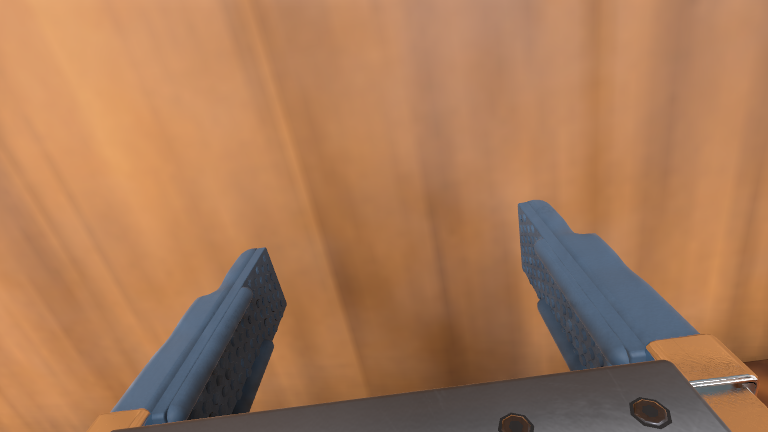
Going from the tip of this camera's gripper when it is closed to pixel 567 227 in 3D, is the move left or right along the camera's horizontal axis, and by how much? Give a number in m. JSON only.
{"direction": "right", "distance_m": 0.052}

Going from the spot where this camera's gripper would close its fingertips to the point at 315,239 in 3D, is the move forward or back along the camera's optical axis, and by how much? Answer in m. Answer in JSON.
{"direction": "forward", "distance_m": 0.056}

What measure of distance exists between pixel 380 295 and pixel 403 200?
0.059 metres

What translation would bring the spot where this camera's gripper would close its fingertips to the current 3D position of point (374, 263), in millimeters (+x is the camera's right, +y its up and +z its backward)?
(-9, -10, -61)

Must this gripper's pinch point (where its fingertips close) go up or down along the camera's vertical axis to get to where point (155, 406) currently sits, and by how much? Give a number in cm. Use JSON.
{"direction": "down", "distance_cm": 2.6}

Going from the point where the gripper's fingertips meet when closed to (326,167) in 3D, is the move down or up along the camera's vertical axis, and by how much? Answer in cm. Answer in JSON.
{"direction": "up", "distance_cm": 3.9}

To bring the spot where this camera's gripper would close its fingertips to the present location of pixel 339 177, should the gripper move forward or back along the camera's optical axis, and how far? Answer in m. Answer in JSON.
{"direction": "forward", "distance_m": 0.041}

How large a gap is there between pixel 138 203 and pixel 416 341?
0.557ft

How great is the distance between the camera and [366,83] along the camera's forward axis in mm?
175

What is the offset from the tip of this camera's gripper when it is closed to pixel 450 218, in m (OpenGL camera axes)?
(0.030, 0.015, -0.049)

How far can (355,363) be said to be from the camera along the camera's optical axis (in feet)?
0.798

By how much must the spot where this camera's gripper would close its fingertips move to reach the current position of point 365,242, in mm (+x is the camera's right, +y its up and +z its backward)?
(-14, 2, -56)

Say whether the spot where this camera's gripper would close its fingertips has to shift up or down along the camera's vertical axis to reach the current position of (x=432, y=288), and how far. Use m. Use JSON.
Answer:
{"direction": "down", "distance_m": 0.025}

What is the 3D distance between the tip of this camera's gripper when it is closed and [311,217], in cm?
6.7

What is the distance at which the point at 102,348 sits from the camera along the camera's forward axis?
242 millimetres

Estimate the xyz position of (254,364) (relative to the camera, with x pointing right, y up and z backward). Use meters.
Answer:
(-0.041, -0.047, -0.126)

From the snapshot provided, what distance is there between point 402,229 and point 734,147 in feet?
0.527

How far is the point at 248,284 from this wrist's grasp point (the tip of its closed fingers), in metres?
0.054

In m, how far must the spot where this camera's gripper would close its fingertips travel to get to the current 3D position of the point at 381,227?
0.053

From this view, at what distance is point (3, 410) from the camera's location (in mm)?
266
